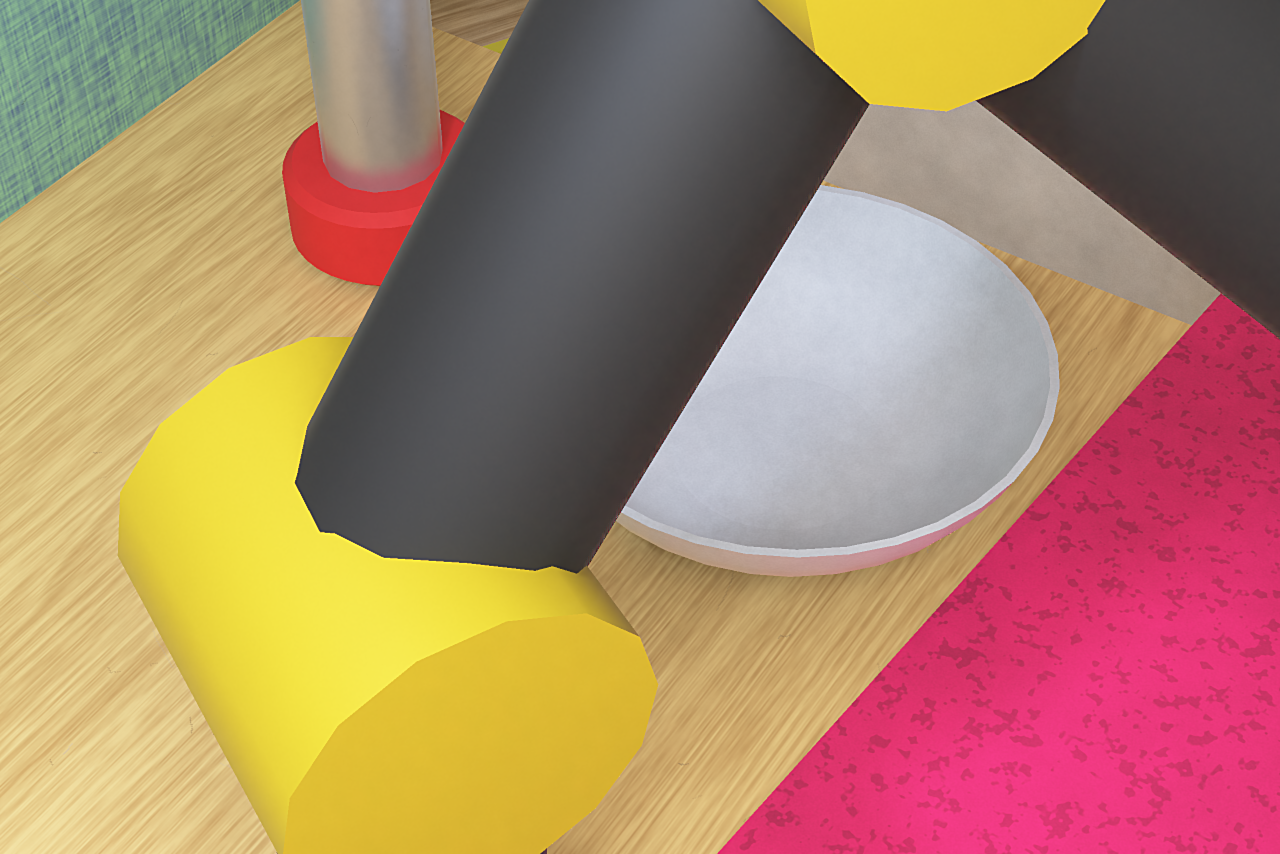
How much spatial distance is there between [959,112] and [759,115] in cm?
84.3

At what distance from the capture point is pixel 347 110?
744 mm

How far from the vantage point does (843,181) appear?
1.25 meters

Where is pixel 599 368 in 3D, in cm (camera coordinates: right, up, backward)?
(-0.7, 1.0, -36.8)

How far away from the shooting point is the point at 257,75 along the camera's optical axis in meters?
0.88

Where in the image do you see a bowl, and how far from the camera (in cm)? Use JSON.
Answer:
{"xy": [855, 400], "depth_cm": 73.6}

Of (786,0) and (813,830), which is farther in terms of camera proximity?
(813,830)

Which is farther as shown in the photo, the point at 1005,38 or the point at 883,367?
the point at 883,367

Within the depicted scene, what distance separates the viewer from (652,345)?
369mm

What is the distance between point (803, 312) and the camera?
2.473 ft

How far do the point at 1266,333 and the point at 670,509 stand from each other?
23.3 cm

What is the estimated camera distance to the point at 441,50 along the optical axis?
0.89 metres

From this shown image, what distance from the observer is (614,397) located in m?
0.37

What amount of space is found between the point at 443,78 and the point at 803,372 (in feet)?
0.75

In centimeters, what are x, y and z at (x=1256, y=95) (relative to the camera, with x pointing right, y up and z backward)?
(10.8, 5.8, -37.0)

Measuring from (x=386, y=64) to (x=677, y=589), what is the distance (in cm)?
20.9

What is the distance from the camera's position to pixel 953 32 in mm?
338
